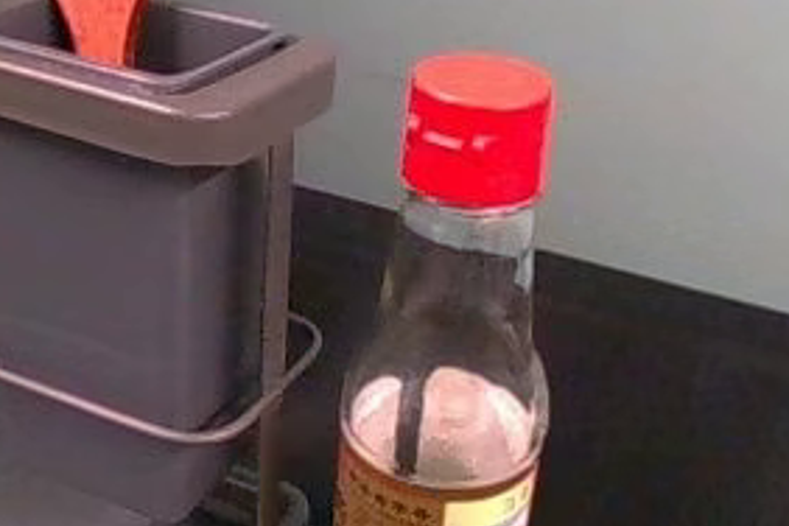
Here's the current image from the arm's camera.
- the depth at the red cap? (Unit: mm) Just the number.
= 210
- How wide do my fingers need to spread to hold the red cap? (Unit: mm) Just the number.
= 27
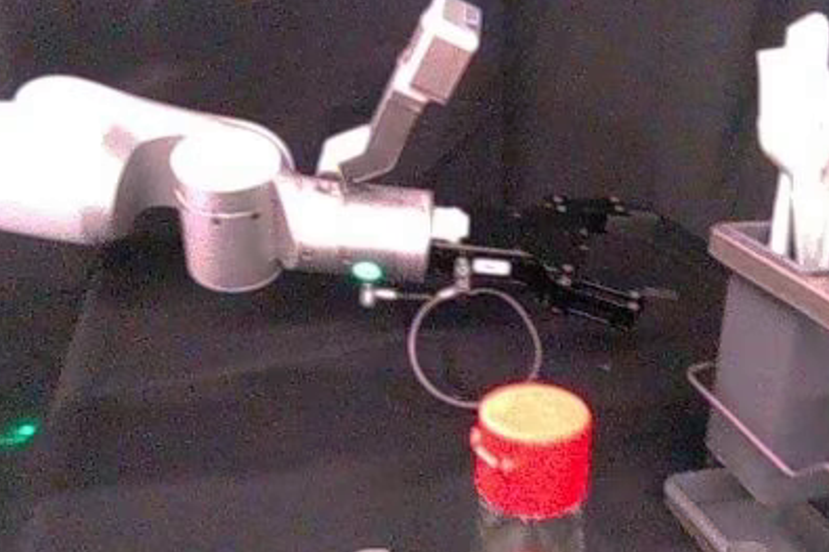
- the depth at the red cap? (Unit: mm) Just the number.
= 205
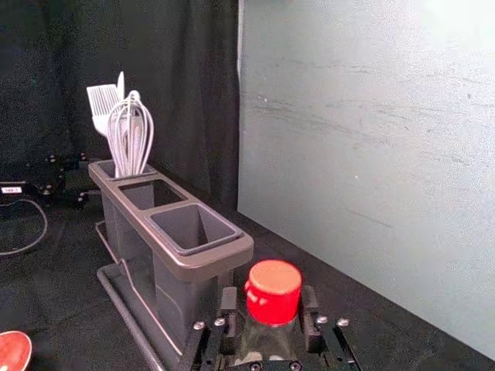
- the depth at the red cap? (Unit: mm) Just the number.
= 166
